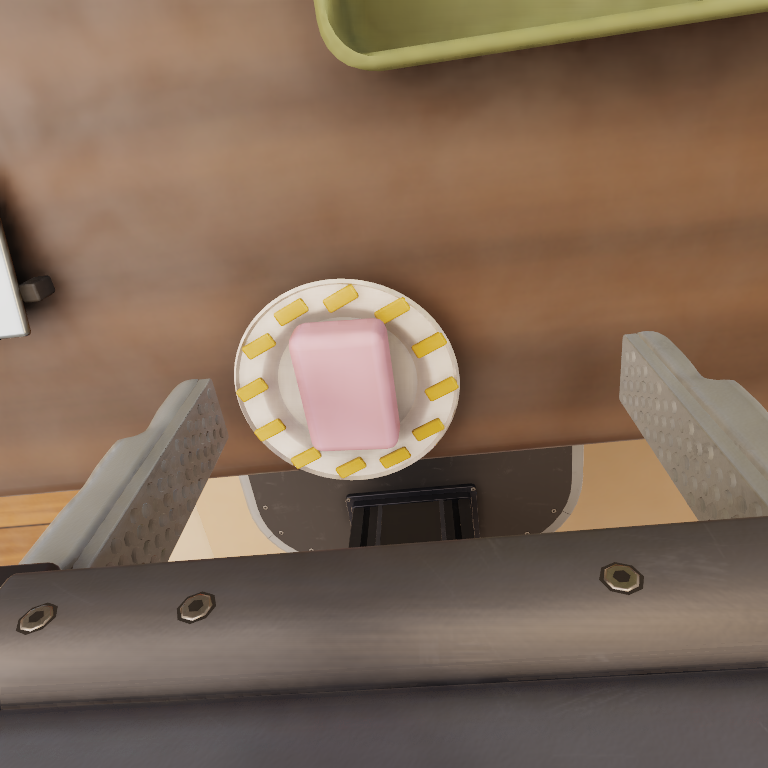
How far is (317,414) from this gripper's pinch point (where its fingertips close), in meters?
0.041

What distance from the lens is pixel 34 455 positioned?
0.228 metres

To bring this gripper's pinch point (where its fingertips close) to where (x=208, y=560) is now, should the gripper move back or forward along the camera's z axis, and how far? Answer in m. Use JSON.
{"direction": "back", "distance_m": 0.085}

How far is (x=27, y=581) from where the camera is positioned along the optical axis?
80 mm

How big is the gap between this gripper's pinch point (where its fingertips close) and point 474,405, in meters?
0.053

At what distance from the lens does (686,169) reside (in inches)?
6.75

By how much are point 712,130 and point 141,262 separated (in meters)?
0.176

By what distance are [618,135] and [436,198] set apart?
0.054m

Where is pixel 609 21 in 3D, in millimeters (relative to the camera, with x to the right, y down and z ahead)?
(45, -72, 117)

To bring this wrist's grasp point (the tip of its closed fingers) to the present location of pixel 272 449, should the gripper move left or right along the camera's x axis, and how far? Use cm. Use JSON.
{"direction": "left", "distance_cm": 4.8}

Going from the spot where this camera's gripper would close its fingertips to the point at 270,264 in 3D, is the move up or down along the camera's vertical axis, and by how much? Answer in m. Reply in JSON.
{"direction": "up", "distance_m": 0.040}

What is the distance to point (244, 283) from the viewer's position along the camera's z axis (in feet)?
0.632

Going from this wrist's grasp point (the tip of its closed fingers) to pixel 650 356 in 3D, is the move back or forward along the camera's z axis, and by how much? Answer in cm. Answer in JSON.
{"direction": "back", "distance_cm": 2.3}

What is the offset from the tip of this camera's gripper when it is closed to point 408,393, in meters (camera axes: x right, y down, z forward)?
(0.000, 0.002, 0.040)

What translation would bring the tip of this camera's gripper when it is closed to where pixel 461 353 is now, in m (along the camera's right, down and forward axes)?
(0.018, -0.012, 0.037)

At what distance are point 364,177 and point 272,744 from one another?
15.4cm

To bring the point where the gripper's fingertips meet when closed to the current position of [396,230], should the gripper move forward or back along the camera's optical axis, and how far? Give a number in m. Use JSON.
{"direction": "forward", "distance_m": 0.019}

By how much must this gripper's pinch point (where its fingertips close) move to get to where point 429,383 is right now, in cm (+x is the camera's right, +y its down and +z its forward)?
(0.7, -0.1, 3.4)

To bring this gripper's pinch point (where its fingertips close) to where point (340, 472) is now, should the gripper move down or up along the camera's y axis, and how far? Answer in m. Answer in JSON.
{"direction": "down", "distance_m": 0.031}

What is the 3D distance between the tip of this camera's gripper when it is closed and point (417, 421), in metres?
0.043
